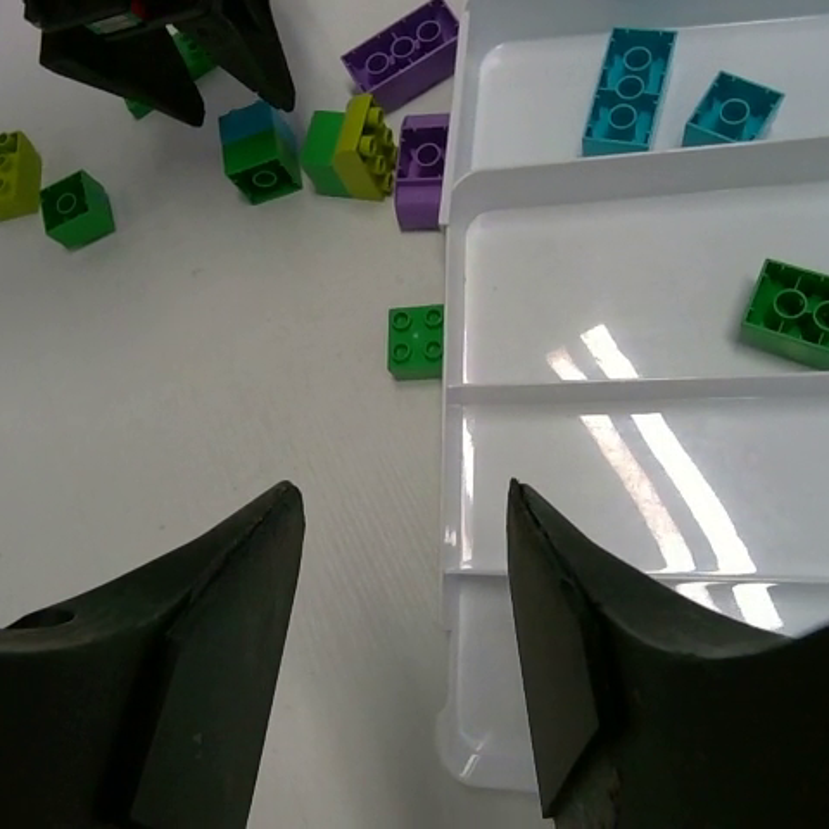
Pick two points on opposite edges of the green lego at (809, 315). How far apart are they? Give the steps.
True size ≈ 3.7 cm
Edges: (794, 359), (825, 274)
Apparent size = √((825 − 794)² + (359 − 274)²) = 90 px
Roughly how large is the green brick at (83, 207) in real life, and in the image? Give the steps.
True size ≈ 4.0 cm
Edges: (45, 227), (106, 196)
Apparent size = √((106 − 45)² + (227 − 196)²) = 68 px
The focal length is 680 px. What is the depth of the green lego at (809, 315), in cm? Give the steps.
Distance = focal length × true size / apparent size = 680 × 3.7 / 90 = 28.0 cm
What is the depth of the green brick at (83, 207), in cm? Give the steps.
Distance = focal length × true size / apparent size = 680 × 4.0 / 68 = 40.0 cm
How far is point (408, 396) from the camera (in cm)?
33.8
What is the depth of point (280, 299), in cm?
36.7
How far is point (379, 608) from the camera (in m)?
0.32
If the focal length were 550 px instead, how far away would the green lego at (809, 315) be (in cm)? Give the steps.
Distance = focal length × true size / apparent size = 550 × 3.7 / 90 = 22.6 cm
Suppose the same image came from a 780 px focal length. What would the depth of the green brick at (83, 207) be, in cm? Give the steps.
Distance = focal length × true size / apparent size = 780 × 4.0 / 68 = 45.9 cm
